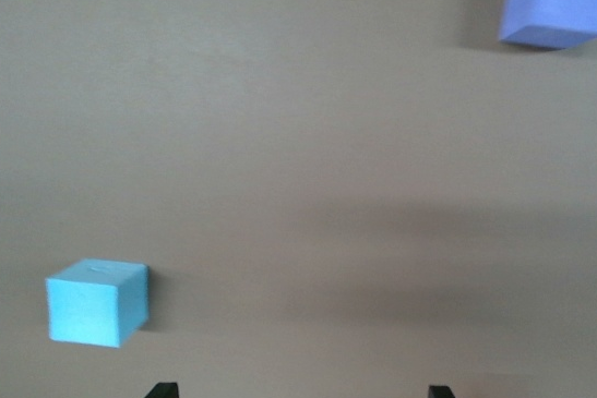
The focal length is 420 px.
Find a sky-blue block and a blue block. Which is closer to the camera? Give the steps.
Sky-blue block: at (96, 298), depth ≈ 36.7 cm
Blue block: at (552, 12), depth ≈ 30.8 cm
Depths: 30.8 < 36.7
Closer: blue block
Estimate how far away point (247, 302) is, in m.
0.431
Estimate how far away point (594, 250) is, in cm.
41.6
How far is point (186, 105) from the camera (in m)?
0.382
